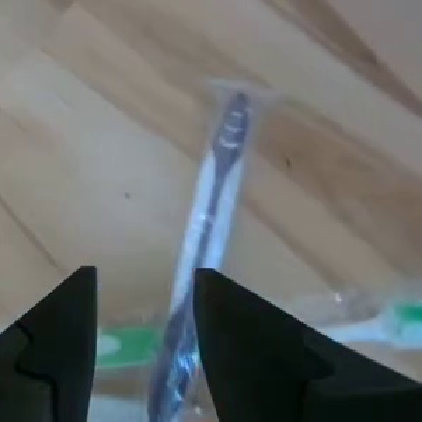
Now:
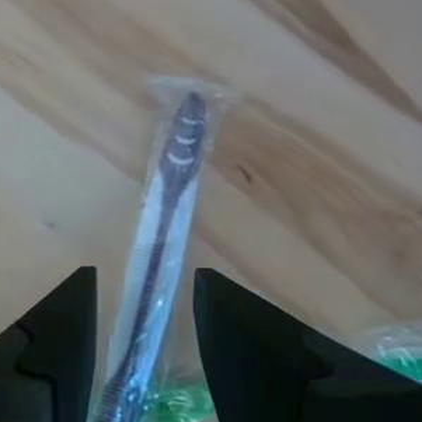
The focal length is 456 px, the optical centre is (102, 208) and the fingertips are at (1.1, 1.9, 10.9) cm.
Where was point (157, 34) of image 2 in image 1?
[213, 46]
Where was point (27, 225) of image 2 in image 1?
[108, 195]
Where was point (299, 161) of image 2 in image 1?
[329, 150]
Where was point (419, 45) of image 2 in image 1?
out of view
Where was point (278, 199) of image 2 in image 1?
[311, 179]
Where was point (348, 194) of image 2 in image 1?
[370, 177]
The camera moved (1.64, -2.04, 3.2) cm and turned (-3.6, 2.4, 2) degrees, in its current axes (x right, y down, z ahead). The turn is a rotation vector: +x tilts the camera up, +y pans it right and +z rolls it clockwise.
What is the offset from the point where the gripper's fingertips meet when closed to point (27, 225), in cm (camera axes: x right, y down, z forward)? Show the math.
Same point in image 1: (108, 195)
Lens distortion: small
Corrected for the turn = (108, 195) rotated by (3.6, -2.4, -2) degrees = (88, 166)
Shift in x = 88 − 27 = 61 px
Pixels from centre = 88 − 102 = -14 px
Depth = (focal length × move right − pixels from centre × move ahead) / shift = (456 × 1.64 − (-14) × 3.2) / 61 = (747.84 − (-44.8)) / 61 = 792.64 / 61 = 13.0 cm
Right of the camera = (x − centre x) × depth / focal length = (27 − 102) × 13.0 / 456 = -2.1 cm
Down from the camera = (y − centre y) × depth / focal length = (225 − 208) × 13.0 / 456 = 0.5 cm
Offset = (right, down, depth) − fingertips = (-2.1, 0.5, 13.0) − (1.1, 1.9, 10.9) = (-3.2, -1.4, 2.1) cm
If I closed now, would that point be between the fingertips? no
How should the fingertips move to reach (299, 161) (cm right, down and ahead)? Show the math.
Same point in image 1: (329, 150)
Lens distortion: small
Corrected for the turn = (329, 150) rotated by (3.6, -2.4, -2) degrees = (305, 115)
Shift in y = 115 − 161 = -46 px
Pixels from centre = 115 − 208 = -93 px
Depth = (focal length × move down − pixels from centre × move ahead) / shift = (456 × (-2.04) − (-93) × 3.2) / (-46) = (-930.24 − (-297.6)) / (-46) = -632.64 / (-46) = 13.8 cm
Right of the camera = (x − centre x) × depth / focal length = (299 − 102) × 13.8 / 456 = 6.0 cm
Down from the camera = (y − centre y) × depth / focal length = (161 − 208) × 13.8 / 456 = -1.4 cm
Offset = (right, down, depth) − fingertips = (6.0, -1.4, 13.8) − (1.1, 1.9, 10.9) = (4.9, -3.3, 2.9) cm
If I closed now, would that point be between the fingertips? no
